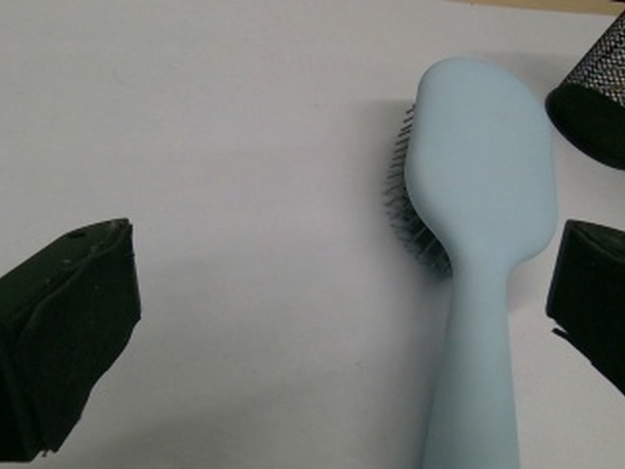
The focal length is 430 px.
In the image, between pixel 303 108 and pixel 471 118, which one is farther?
pixel 303 108

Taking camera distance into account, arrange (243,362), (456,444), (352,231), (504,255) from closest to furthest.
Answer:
(456,444), (243,362), (504,255), (352,231)

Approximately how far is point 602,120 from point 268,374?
0.266 m

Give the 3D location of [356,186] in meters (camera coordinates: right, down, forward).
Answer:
(0.021, -0.023, 0.207)

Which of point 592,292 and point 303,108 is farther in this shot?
point 303,108

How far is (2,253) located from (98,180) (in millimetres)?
43

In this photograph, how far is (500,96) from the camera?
206 mm

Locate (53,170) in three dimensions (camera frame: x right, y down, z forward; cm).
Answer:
(-10.1, -2.5, 16.5)

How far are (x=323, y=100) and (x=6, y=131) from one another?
15.0 centimetres

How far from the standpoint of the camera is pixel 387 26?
30.9 cm

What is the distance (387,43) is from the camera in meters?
0.294

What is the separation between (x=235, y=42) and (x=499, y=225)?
18.0 centimetres

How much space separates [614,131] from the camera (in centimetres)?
26.8

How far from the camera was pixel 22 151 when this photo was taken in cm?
16.6

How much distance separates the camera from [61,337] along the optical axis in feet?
0.221

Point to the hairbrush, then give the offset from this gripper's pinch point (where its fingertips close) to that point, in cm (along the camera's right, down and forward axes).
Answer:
[477,264], offset (5.1, 0.9, 4.7)

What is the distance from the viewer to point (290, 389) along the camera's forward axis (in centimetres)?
14.3

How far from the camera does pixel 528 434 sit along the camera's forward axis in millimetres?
157
